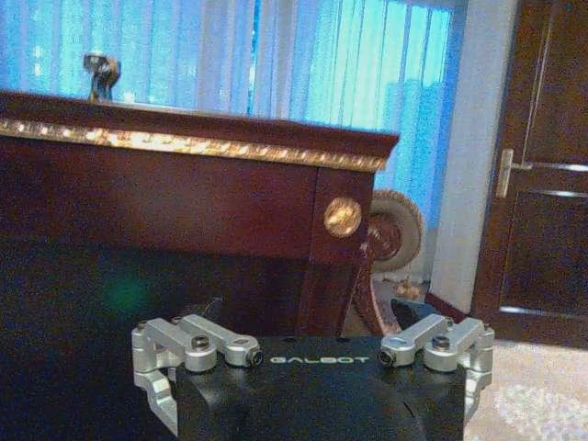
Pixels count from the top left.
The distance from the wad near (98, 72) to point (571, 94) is 209.3 centimeters.
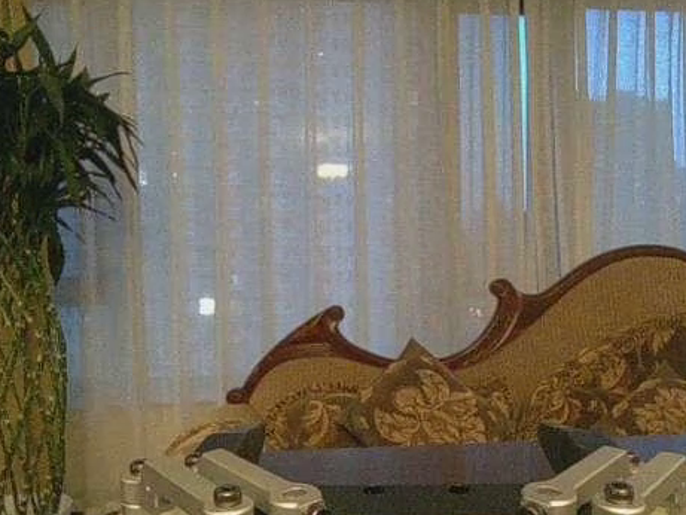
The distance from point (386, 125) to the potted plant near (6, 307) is 159.9 centimeters.
